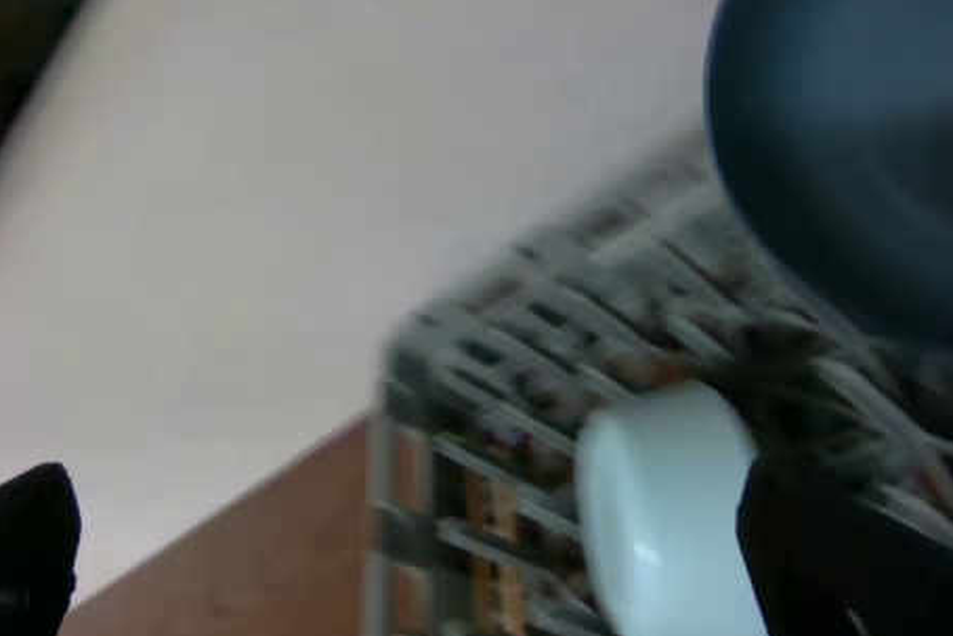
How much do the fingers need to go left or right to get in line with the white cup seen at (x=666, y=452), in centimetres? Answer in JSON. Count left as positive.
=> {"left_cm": -10.7}
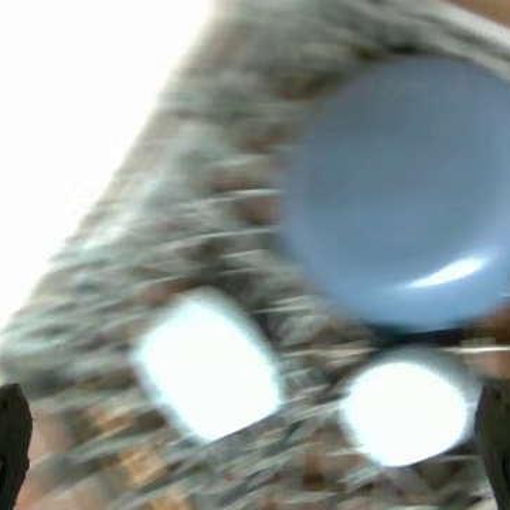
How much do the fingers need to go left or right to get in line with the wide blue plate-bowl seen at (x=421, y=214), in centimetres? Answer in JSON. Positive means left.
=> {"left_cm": -11.3}
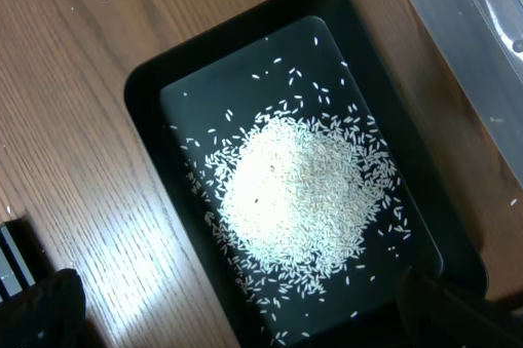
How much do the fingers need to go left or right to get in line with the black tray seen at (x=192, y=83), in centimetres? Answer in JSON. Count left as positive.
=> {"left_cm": 3.9}
